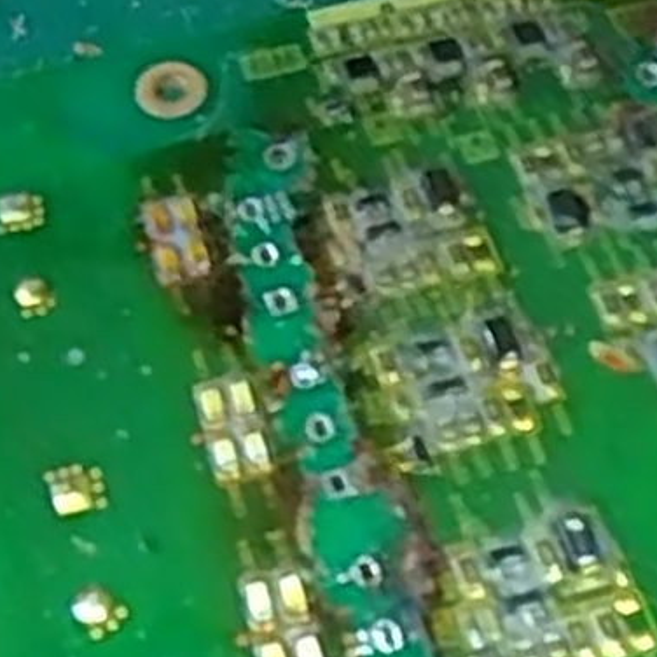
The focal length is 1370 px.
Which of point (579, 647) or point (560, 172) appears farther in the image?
point (560, 172)

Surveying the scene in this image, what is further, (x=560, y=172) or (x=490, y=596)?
(x=560, y=172)

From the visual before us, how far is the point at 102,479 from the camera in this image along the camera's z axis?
0.120 m

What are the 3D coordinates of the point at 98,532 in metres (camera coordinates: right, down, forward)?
(-0.019, 0.017, 0.117)

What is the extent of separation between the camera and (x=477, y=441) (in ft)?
0.402

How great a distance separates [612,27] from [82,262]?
2.44 inches

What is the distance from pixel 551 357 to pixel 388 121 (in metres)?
0.030

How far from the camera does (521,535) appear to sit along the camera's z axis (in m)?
0.119

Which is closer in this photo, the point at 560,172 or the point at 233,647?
the point at 233,647

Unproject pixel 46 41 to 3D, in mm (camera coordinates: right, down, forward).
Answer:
(-47, -48, 224)

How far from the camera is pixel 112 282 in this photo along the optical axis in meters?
0.130

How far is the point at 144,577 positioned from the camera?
0.116 metres

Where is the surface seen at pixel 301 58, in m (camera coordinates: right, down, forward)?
(-0.003, -0.029, 0.144)

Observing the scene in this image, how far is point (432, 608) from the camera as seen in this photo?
0.115 m

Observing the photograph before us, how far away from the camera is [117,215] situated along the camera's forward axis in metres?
0.133

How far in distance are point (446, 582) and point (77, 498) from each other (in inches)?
1.24

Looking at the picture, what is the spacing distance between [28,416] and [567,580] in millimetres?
48

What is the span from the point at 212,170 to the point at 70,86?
19 mm

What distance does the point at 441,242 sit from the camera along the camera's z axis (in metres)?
0.133

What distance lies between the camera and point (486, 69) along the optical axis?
143mm

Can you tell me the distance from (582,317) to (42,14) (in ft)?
0.433
